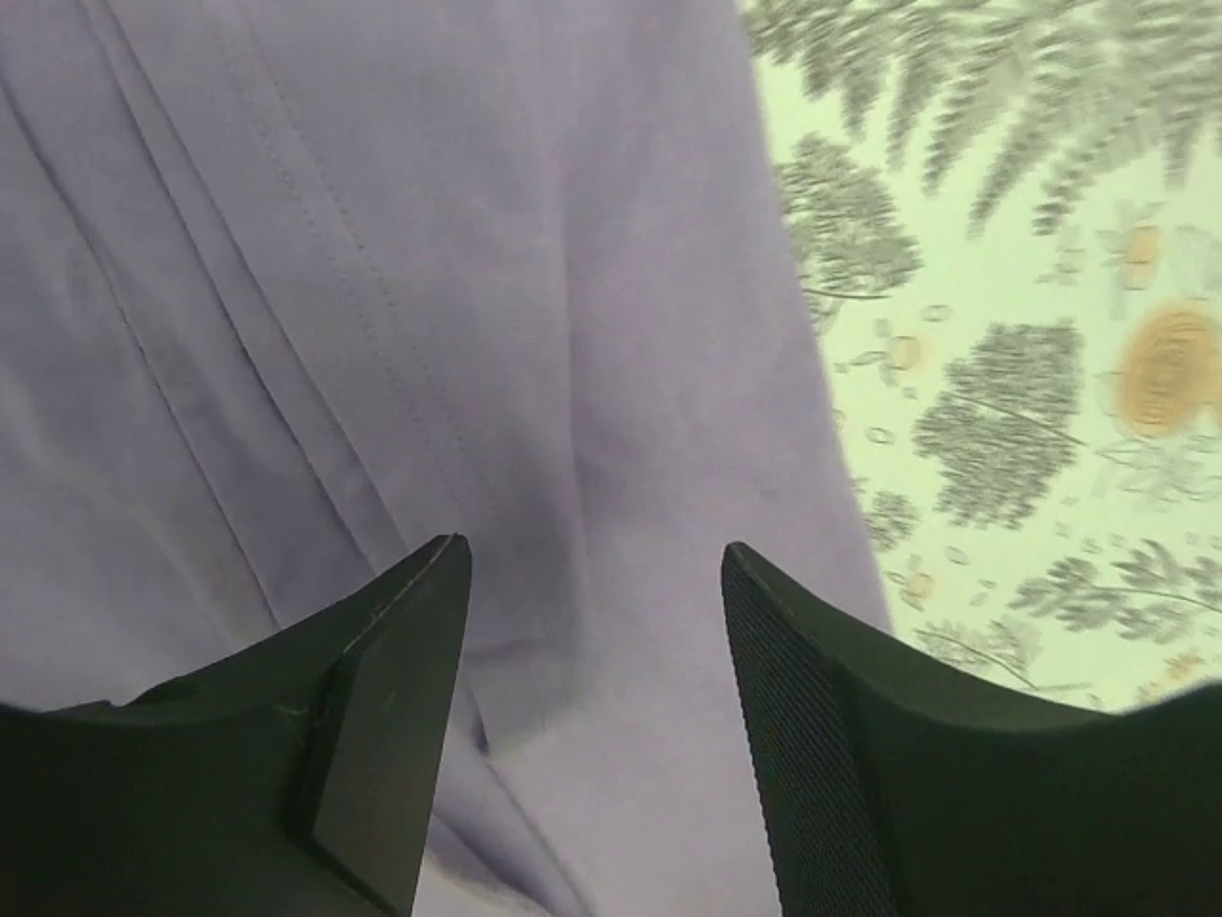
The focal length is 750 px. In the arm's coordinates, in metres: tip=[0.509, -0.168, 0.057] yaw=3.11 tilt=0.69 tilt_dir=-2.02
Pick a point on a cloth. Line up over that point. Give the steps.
Cloth: pixel (371, 276)
Spot straight below the gripper: (546, 505)
Error right in the picture: about -0.037 m
Error up in the picture: about 0.054 m
Picture right, in the arm's axes = (cos(yaw), sin(yaw)) = (cos(3.11), sin(3.11)) = (-1.000, 0.032)
Picture up, in the arm's axes = (-sin(yaw), cos(yaw)) = (-0.032, -1.000)
Move = error right * picture right + error up * picture up = -0.037 * (-1.000, 0.032) + 0.054 * (-0.032, -1.000) = (0.035, -0.055) m
New position = tip + move = (0.509, -0.168) + (0.035, -0.055) = (0.544, -0.223) m
Length of the move = sqrt(0.035^2 + (-0.055)^2) = 0.065 m
Already lined up (within 0.02 m)? 0.065 >= 0.02, so no
